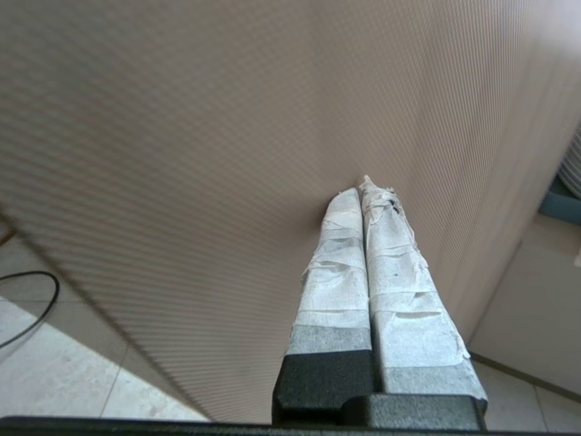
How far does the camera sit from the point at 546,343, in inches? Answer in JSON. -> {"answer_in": 26.1}
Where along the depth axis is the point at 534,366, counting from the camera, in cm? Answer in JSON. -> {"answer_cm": 72.8}
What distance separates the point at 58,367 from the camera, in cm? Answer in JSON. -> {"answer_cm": 96.6}
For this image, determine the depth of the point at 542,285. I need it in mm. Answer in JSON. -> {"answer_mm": 572}
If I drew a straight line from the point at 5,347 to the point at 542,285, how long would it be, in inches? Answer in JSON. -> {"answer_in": 47.3}
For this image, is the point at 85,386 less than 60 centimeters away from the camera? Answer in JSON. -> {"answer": false}
